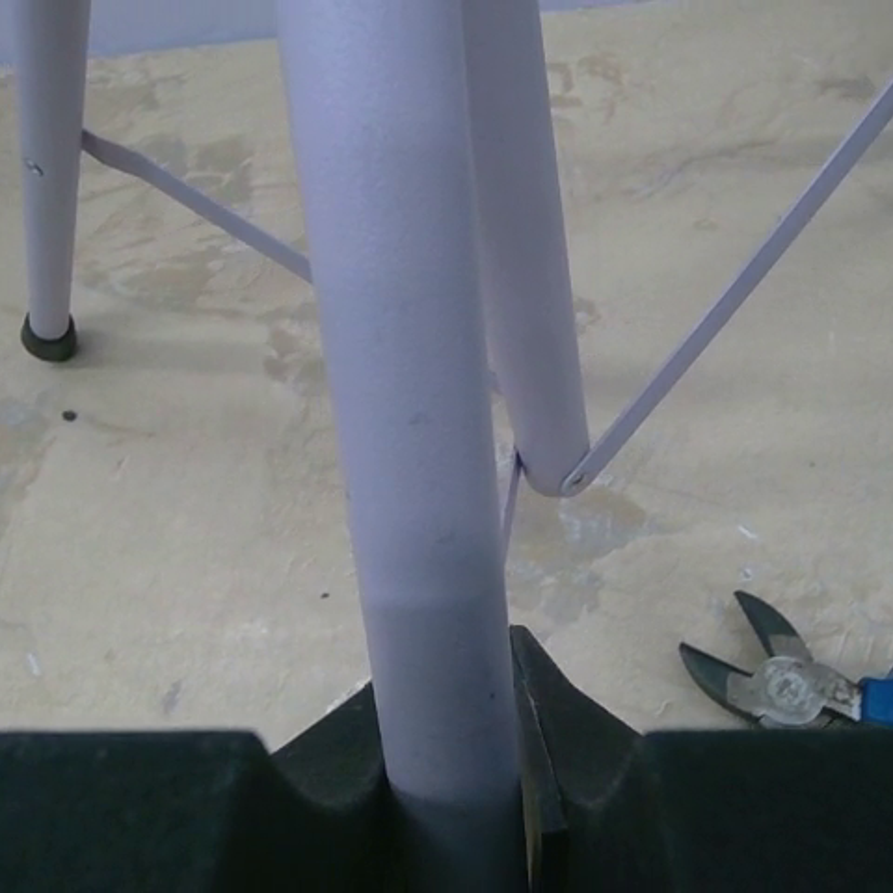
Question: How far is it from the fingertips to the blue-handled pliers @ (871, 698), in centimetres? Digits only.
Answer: 11.5

